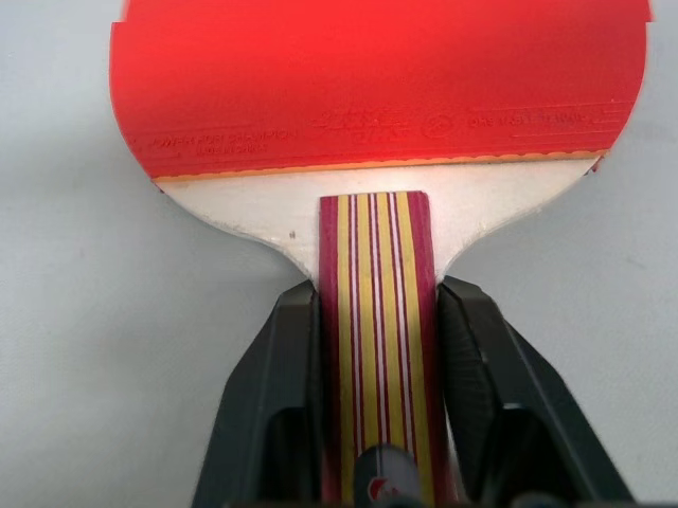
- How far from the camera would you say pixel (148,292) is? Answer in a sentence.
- That's 10.8 cm.
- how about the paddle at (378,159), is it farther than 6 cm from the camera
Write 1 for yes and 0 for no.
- 1
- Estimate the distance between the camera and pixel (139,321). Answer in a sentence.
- Its depth is about 10.5 cm.
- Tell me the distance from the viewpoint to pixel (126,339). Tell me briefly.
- Around 10.4 cm.
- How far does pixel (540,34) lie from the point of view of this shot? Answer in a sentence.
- Its depth is about 10.2 cm.
